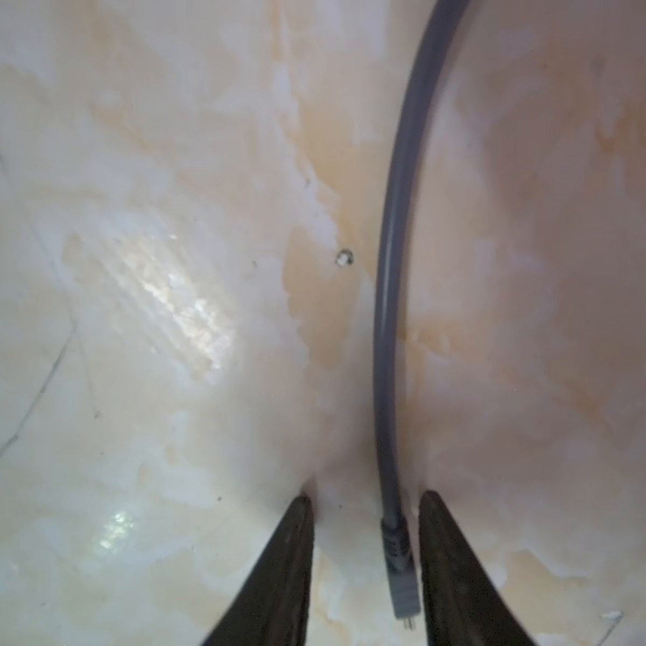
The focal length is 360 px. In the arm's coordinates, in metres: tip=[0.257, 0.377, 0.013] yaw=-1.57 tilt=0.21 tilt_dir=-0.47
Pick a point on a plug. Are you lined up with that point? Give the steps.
Plug: at (402, 587)
Spot straight below the gripper: (368, 512)
Error right in the image ~ 0.010 m
Error up in the image ~ -0.022 m
Image right, in the arm's axes = (cos(yaw), sin(yaw)) = (cos(-1.57), sin(-1.57)) = (0.001, -1.000)
Image up, in the arm's axes = (-sin(yaw), cos(yaw)) = (1.000, 0.001)
Move = error right * image right + error up * image up = 0.010 * (0.001, -1.000) + (-0.022) * (1.000, 0.001) = (-0.022, -0.010) m
New position = tip + move = (0.257, 0.377) + (-0.022, -0.010) = (0.235, 0.367) m
Length of the move = sqrt((-0.022)**2 + (-0.010)**2) = 0.024 m
Lined up (within 0.02 m)? 0.024 >= 0.02, so no
